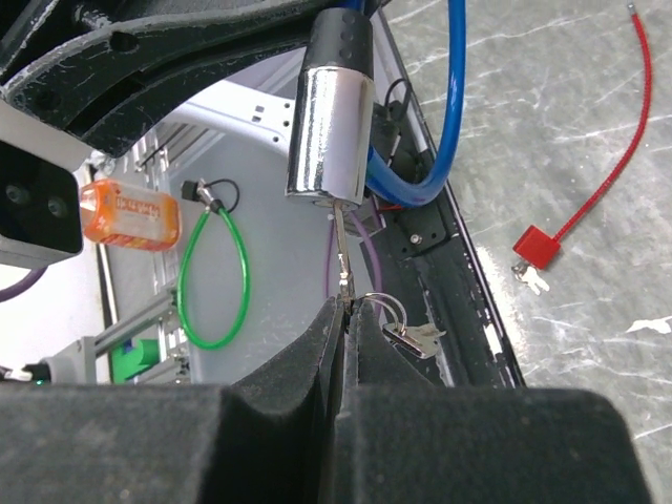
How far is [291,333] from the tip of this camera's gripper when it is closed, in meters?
0.49

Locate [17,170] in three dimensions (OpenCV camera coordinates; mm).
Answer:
(-125, -32, 187)

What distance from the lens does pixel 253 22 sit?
15.0 cm

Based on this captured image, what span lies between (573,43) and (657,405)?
358 millimetres

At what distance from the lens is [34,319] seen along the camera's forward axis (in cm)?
218.2

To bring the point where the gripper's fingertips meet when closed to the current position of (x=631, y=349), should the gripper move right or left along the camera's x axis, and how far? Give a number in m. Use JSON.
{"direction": "right", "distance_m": 0.254}

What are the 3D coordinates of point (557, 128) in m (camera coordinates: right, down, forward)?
(0.227, -0.126, 0.450)

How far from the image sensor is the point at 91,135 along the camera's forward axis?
0.600 feet

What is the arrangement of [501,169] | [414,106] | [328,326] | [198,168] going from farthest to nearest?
[198,168] → [414,106] → [501,169] → [328,326]

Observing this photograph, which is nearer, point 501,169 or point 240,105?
point 240,105

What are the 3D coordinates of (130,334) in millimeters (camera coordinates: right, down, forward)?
(-381, 153, 874)

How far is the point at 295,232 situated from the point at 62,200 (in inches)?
17.83

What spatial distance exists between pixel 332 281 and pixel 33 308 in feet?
7.00

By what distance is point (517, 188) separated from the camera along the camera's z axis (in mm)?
467

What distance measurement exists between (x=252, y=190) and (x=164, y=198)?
0.19m

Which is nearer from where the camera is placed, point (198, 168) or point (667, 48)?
point (667, 48)

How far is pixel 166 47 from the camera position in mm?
157

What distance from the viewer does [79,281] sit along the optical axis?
250.8 centimetres

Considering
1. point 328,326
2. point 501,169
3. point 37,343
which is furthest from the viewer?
point 37,343

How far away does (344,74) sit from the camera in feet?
0.44

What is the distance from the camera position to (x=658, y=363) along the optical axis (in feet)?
1.20

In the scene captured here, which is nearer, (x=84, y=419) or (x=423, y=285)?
(x=84, y=419)

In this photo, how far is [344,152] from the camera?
0.14m

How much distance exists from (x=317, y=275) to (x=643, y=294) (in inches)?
14.82

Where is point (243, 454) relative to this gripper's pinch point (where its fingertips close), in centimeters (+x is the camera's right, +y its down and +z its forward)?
(-1.3, -0.1, -11.0)

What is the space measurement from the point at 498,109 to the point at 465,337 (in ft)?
0.83

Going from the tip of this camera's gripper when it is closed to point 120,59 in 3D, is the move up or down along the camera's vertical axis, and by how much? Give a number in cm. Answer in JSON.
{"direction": "up", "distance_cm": 8.3}
